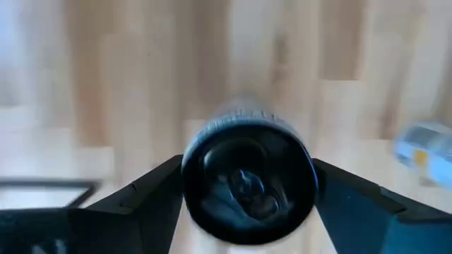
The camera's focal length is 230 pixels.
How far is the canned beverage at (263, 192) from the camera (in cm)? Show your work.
Real span ≈ 5.6 cm
Edges: (197, 135), (300, 224)
Span in pixels = √((300 − 197)² + (224 − 135)²) = 136 px
Depth = focal length × real span / span in pixels = 230 × 5.6 / 136 = 9.5 cm
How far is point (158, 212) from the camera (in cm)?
7.4
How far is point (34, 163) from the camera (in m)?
0.259
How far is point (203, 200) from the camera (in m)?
0.093
